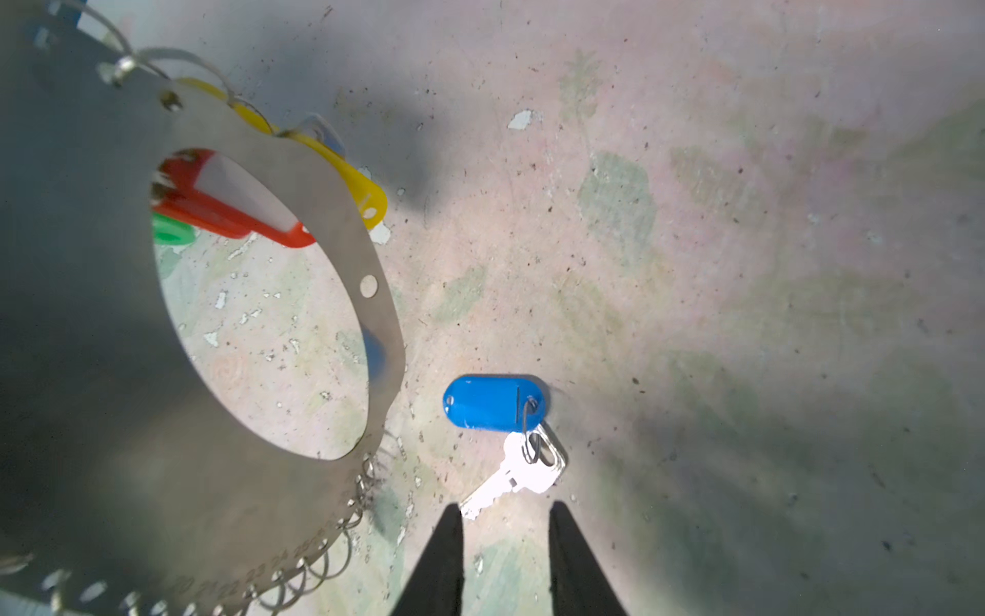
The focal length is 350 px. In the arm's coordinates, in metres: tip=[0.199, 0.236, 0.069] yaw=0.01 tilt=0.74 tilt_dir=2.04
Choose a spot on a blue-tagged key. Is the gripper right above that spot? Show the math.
Blue-tagged key: pixel (500, 411)
Going straight down, the gripper lands at: (497, 520)
Error right in the image ≈ -0.017 m
Error up in the image ≈ 0.024 m
Image right, in the arm's axes = (cos(yaw), sin(yaw)) = (cos(0.01), sin(0.01)) = (1.000, 0.010)
Image up, in the arm's axes = (-sin(yaw), cos(yaw)) = (-0.010, 1.000)
Move = error right * image right + error up * image up = -0.017 * (1.000, 0.010) + 0.024 * (-0.010, 1.000) = (-0.017, 0.024) m
New position = tip + move = (0.199, 0.236) + (-0.017, 0.024) = (0.182, 0.260) m
Distance to move = sqrt((-0.017)^2 + 0.024^2) = 0.029 m
Lined up (within 0.02 m)? 0.029 >= 0.02, so no
